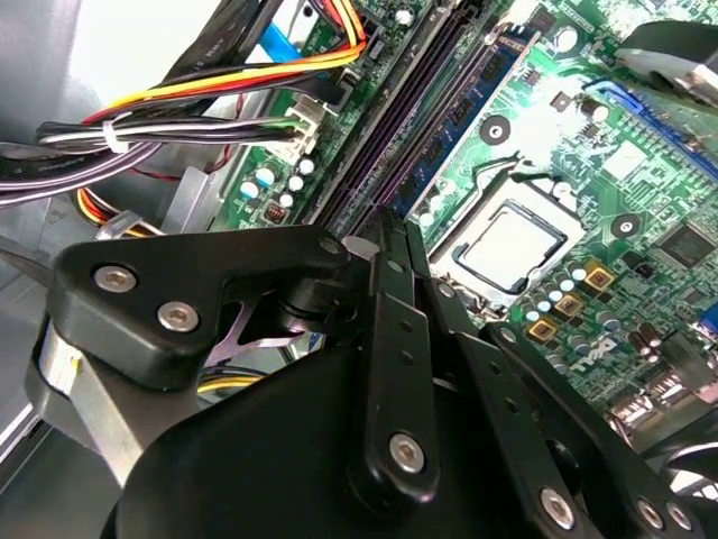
- farther of the surface at <394, 136> and the surface at <525, 349>: The surface at <394, 136>.
- the surface at <533, 239> camera distance: 8 inches.
- the surface at <506, 277> z-depth: 8 inches.
